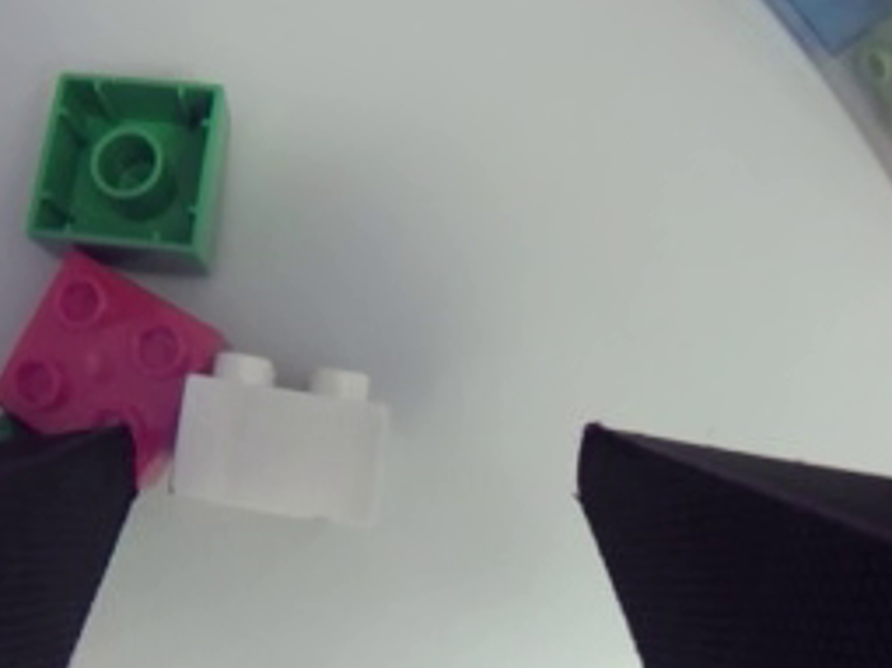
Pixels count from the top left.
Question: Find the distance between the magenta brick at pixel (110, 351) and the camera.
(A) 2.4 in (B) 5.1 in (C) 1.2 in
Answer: B

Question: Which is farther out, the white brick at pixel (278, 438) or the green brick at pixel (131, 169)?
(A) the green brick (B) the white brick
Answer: A

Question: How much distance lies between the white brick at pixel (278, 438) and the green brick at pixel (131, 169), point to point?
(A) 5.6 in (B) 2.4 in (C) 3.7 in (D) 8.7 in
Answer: B

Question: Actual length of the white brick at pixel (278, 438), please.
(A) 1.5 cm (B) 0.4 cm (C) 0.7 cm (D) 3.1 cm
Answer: D

